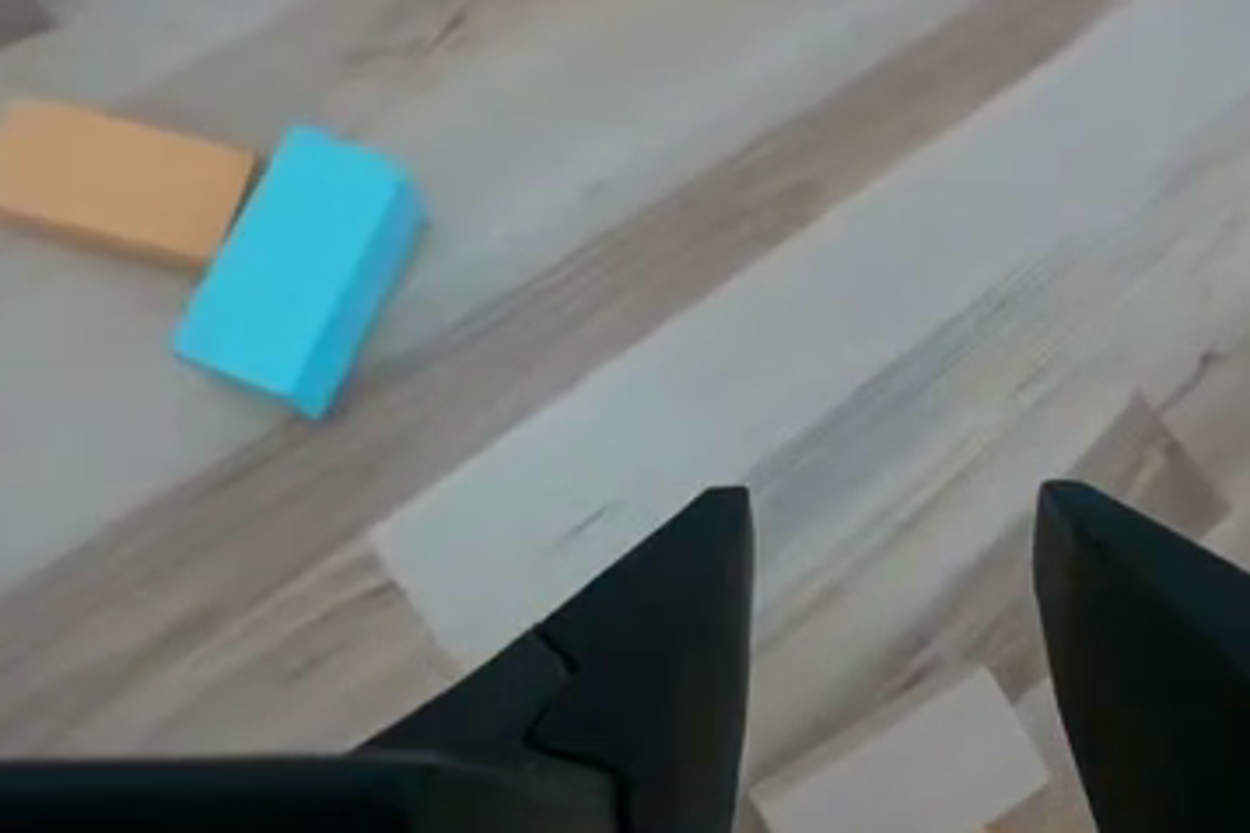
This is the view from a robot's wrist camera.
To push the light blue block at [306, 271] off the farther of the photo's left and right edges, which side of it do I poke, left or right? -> Left.
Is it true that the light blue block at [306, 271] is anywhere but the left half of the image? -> No.
